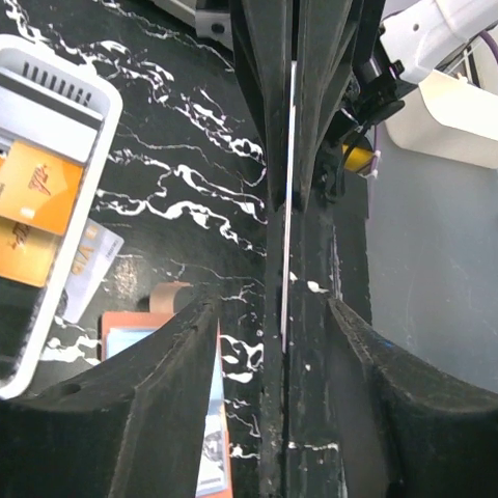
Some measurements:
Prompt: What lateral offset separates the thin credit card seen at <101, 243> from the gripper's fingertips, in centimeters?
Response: left 14.5 centimetres

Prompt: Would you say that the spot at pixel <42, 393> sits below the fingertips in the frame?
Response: yep

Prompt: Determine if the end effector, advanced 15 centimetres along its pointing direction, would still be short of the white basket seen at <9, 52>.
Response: yep

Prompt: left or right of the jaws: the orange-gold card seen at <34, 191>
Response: left

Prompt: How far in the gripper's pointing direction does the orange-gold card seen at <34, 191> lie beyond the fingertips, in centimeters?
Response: about 16.5 centimetres

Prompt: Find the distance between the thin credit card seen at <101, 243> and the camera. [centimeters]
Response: about 38.0 centimetres

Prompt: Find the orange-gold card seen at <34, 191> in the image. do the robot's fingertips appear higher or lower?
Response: lower

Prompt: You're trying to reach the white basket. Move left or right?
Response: left

